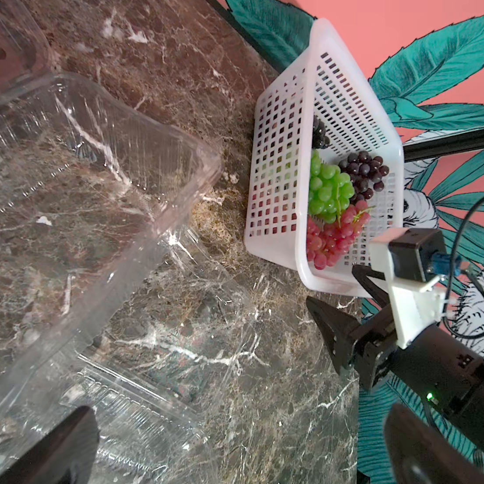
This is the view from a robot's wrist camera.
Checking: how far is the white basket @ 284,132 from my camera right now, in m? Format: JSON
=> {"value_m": 0.317}
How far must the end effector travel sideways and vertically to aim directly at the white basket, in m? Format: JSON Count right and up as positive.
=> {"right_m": 0.051, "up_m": 0.053}
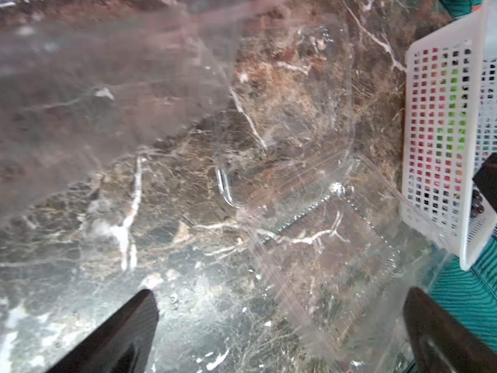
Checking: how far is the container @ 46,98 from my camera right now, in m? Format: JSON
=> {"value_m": 0.134}
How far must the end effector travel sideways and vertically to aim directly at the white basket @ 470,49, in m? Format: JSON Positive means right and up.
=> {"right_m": 0.234, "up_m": 0.060}
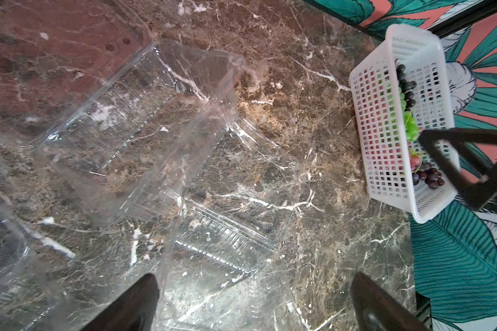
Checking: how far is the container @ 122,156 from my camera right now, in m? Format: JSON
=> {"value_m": 0.227}
